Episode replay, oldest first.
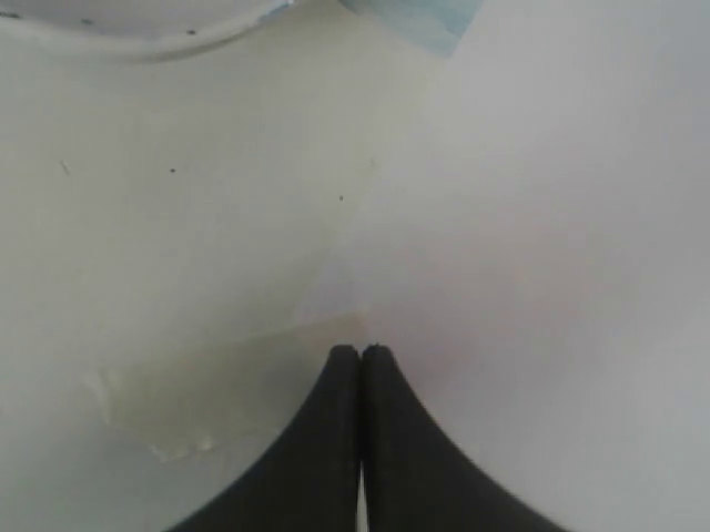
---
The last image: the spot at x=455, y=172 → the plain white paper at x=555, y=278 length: 39 mm
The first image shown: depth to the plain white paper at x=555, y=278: 143 mm
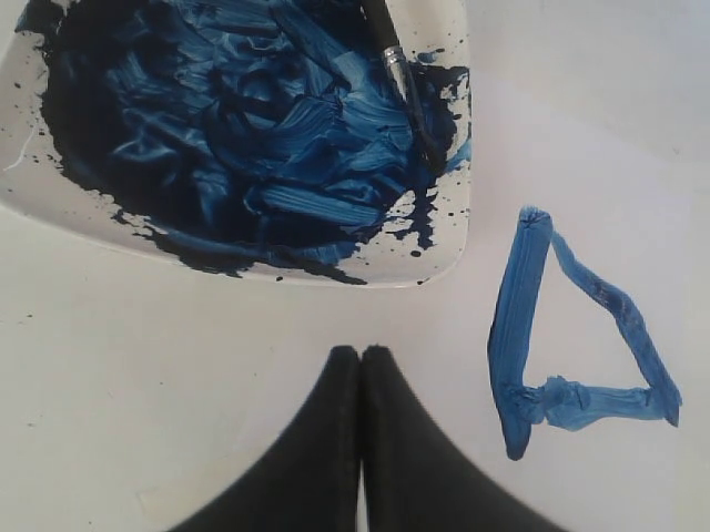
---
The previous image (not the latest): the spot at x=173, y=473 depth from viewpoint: 101 mm
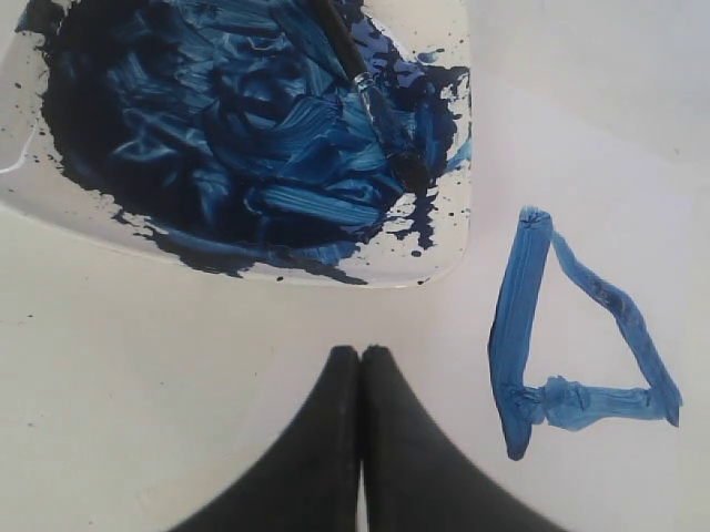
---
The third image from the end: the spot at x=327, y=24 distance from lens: 128 mm
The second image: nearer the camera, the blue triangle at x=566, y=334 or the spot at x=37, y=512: the spot at x=37, y=512
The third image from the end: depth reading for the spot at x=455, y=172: 136 mm
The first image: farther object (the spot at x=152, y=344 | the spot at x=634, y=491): the spot at x=634, y=491
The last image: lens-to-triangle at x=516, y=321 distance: 295 mm
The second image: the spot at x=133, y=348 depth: 240 mm
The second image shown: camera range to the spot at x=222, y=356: 248 mm
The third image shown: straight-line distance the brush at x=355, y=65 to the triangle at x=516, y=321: 173 mm
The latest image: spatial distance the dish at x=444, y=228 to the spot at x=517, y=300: 60 mm
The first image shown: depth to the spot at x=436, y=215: 132 mm
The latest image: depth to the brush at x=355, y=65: 324 mm
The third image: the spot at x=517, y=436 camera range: 267 mm
